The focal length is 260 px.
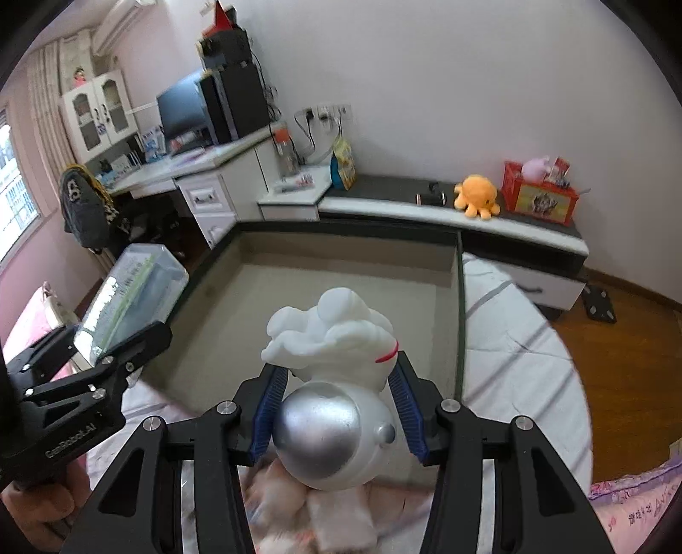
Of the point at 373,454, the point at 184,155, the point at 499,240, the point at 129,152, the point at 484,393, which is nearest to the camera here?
the point at 373,454

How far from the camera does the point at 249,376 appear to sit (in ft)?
0.748

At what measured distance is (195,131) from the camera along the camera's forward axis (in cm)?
116.3

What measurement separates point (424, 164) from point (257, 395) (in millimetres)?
1285

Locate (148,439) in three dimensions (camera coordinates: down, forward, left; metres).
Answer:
(0.043, 0.053, 0.055)

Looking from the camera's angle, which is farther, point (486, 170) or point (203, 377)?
point (486, 170)

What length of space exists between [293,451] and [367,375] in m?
0.041

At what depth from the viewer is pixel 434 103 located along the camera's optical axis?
2.832ft

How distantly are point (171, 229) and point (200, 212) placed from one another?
682mm

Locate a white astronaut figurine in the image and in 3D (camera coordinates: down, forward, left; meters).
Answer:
[336,383], at (0.033, 0.092, 0.000)

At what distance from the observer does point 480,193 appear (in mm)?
823

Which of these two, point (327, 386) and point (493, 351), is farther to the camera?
point (493, 351)

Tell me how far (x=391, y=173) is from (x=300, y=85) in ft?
2.142

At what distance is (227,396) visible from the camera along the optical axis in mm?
215

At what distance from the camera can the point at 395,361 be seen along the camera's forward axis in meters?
0.103

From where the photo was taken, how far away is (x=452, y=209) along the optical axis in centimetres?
92.7

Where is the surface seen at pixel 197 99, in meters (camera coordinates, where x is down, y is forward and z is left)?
(-1.055, 1.000, 0.761)

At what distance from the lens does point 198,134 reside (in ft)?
4.137
